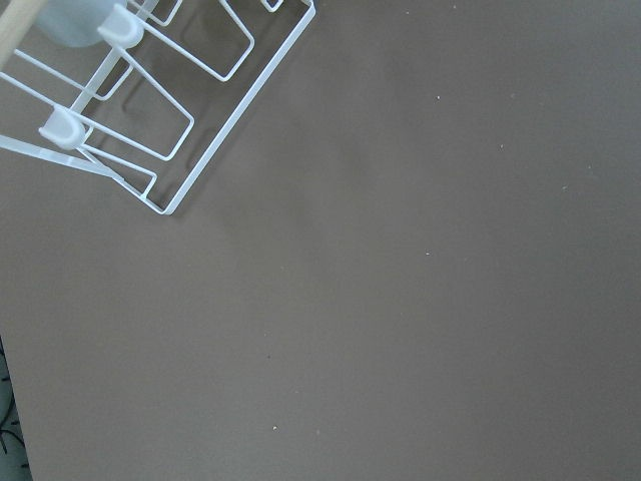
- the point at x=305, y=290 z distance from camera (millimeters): 403
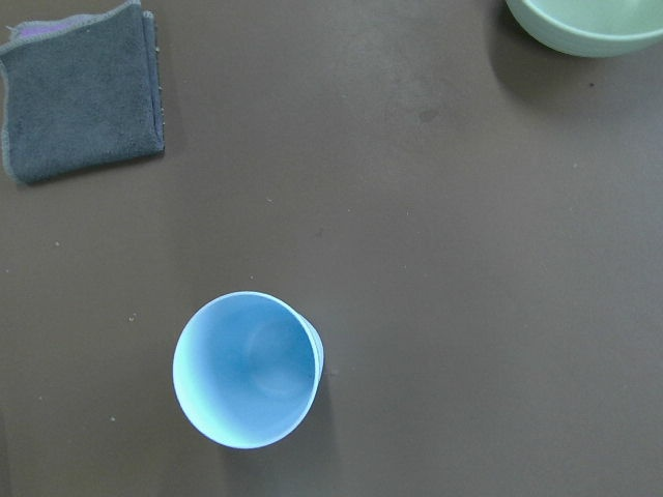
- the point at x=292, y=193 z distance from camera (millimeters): 340
